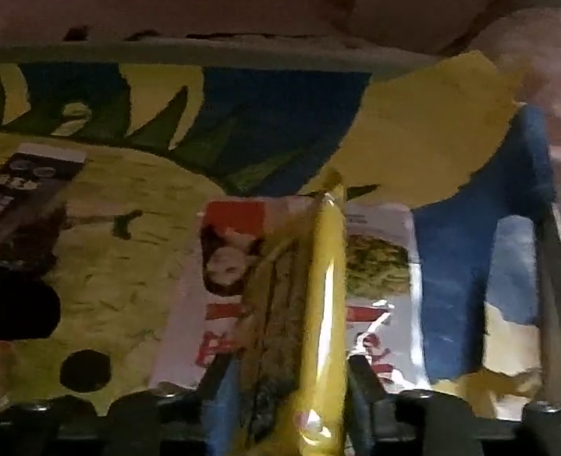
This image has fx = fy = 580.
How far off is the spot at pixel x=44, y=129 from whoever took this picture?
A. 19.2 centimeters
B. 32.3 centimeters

B

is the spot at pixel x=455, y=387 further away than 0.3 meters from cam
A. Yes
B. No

B

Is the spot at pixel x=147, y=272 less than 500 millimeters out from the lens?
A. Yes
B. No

A

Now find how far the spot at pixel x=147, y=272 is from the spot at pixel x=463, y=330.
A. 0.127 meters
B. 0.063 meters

A

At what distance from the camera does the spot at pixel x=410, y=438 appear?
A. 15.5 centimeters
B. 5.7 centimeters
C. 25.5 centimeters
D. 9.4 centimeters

D

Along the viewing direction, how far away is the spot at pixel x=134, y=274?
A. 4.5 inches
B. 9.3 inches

B

